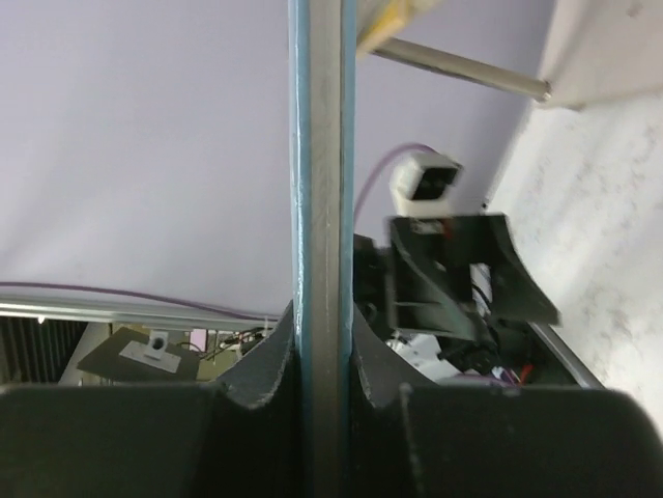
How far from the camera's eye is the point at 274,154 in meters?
0.719

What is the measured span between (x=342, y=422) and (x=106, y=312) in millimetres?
867

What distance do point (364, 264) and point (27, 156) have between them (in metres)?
0.600

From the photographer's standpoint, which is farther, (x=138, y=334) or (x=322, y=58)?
(x=138, y=334)

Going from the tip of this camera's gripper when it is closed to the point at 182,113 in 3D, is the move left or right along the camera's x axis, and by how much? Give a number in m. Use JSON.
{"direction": "left", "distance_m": 0.238}

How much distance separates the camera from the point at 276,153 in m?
0.719

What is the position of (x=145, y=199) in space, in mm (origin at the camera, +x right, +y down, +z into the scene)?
(-332, -91, 729)

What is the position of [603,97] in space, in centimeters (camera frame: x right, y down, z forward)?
(32.2, -17.9, 47.0)

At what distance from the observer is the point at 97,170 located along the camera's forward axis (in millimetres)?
687

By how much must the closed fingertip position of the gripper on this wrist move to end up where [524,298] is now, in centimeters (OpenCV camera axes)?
(17.4, 2.2, 20.6)

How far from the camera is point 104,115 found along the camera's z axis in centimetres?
64.2

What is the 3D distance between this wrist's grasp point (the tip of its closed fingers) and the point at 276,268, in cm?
71.1

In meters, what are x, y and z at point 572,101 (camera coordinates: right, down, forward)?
(0.311, -0.190, 0.513)

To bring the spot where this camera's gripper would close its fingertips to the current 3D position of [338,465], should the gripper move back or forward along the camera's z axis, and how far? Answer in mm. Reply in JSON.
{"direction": "back", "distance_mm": 53}

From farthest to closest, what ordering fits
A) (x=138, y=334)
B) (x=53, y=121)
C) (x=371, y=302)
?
(x=138, y=334) > (x=53, y=121) > (x=371, y=302)

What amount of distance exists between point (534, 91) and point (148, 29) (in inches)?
21.93

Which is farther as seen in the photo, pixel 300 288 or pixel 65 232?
pixel 65 232

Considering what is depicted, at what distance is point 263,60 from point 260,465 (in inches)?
26.43

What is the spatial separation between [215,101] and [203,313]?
0.440m

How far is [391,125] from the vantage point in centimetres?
72.7

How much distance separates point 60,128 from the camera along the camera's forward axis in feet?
2.102

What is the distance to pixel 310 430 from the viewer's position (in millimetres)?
94

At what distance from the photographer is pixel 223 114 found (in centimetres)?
67.0

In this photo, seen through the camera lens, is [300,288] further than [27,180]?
No

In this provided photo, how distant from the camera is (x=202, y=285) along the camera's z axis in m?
0.846

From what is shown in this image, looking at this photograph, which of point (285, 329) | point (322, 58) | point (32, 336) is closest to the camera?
point (322, 58)

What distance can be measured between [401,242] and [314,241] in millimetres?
269
